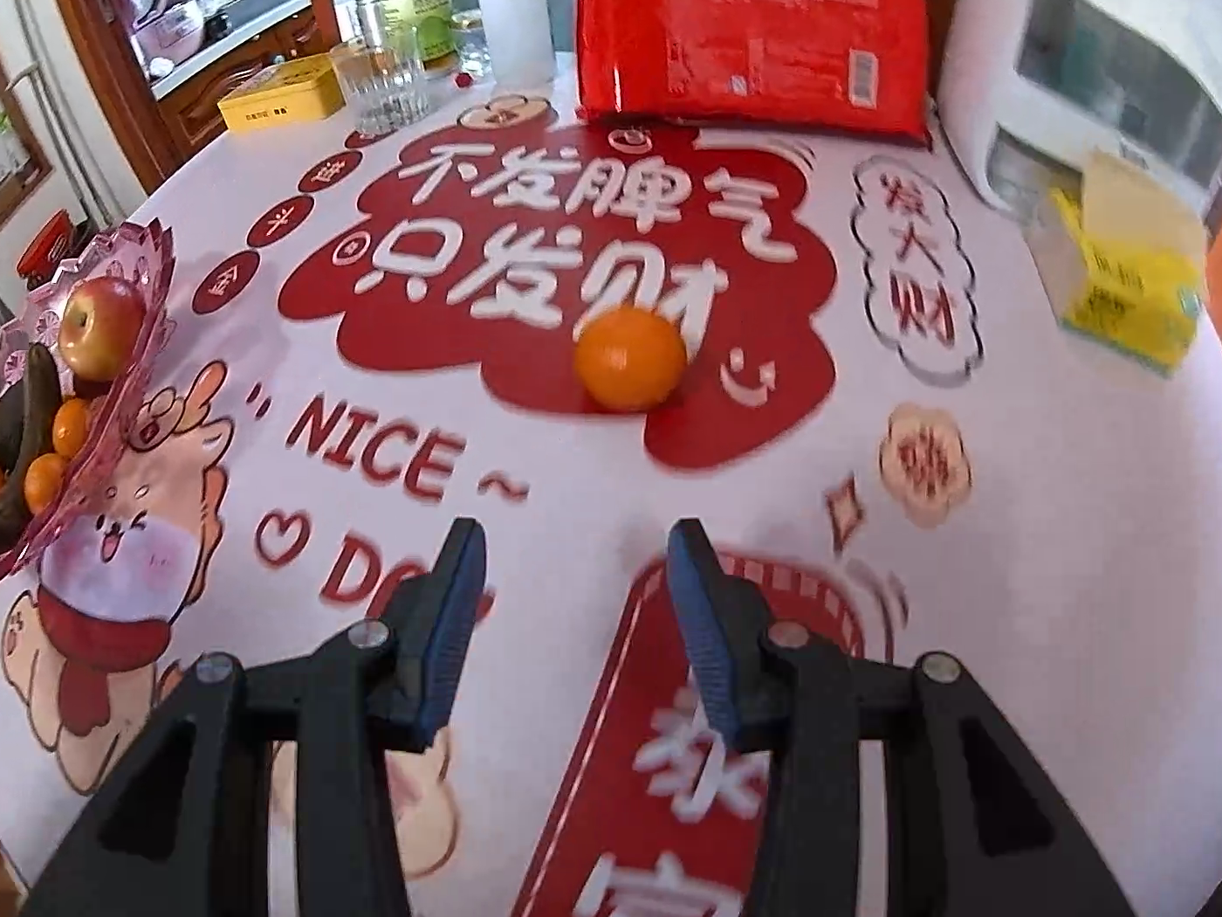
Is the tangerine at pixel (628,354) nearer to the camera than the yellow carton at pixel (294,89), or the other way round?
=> The tangerine is closer.
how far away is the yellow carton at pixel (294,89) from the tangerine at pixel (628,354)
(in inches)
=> It comes to 19.6 inches.
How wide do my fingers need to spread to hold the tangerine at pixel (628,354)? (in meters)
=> It measures about 0.044 meters.
